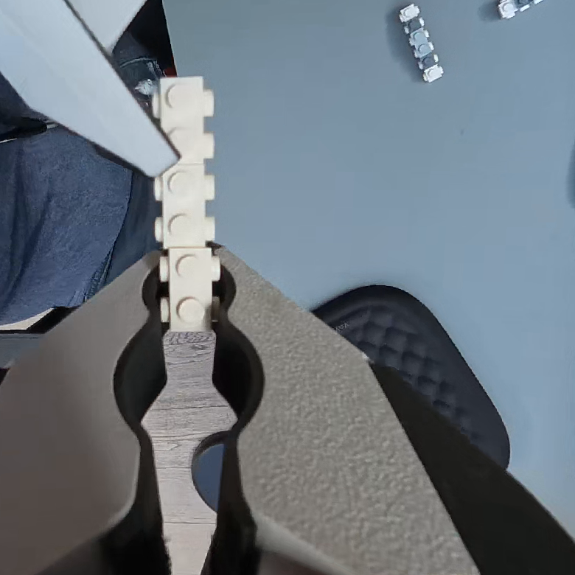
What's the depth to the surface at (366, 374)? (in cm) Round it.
10
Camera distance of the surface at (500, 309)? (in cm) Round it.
45
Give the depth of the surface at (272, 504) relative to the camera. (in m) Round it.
0.07
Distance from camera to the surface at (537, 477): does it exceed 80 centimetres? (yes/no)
No
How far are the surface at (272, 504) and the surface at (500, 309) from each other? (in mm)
407
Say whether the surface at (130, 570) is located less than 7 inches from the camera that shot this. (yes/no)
Yes
